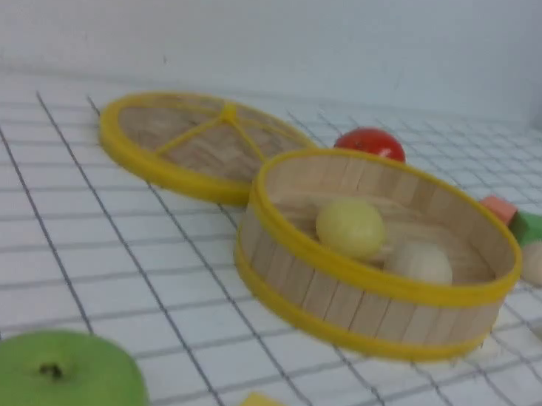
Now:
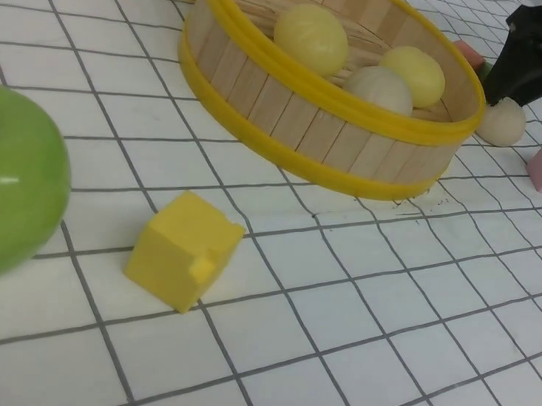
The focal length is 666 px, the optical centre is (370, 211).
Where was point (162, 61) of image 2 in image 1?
[220, 267]
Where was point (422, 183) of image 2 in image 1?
[474, 339]
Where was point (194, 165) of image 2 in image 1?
[257, 359]
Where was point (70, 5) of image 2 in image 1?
[136, 234]
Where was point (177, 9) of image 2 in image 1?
[229, 218]
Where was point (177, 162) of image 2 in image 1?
[241, 359]
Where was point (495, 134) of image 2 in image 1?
[539, 275]
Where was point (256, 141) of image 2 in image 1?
[310, 328]
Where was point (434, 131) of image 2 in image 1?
[474, 291]
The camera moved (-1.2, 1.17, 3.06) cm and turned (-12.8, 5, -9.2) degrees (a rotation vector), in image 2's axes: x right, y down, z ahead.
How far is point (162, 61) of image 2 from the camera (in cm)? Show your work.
Match in image 1: (220, 267)
Lens distortion: small
With the camera's turn undone = (220, 267) rotated by (12.8, -5, 9.2) degrees = (160, 87)
Shift in y = 87 - 61 = 26 px
Pixels from centre = 87 - 211 = -124 px
Depth = (focal length * move down - pixels from centre * move ahead) / shift = (666 * 1.17 - (-124) * 3.06) / 26 = (779.22 - (-379.44)) / 26 = 1158.66 / 26 = 44.6 cm
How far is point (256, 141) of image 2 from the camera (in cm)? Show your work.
Match in image 1: (310, 328)
Lens distortion: small
With the camera's turn undone = (310, 328) rotated by (12.8, -5, 9.2) degrees = (246, 163)
Shift in y = 163 - 141 = 22 px
Pixels from centre = 163 - 211 = -48 px
Depth = (focal length * move down - pixels from centre * move ahead) / shift = (666 * 1.17 - (-48) * 3.06) / 22 = (779.22 - (-146.88)) / 22 = 926.1 / 22 = 42.1 cm
